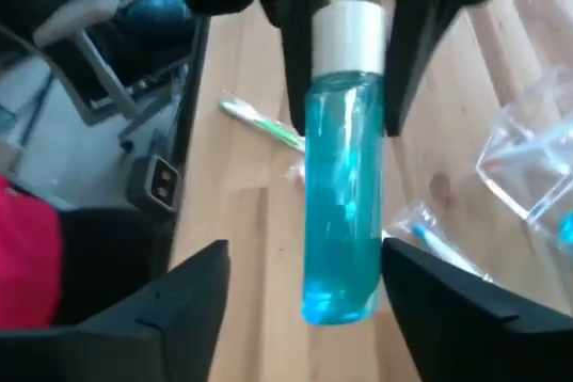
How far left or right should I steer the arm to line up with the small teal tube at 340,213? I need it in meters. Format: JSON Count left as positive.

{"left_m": -0.007}

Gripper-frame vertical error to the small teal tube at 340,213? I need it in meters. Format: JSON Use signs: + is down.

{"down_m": -0.016}

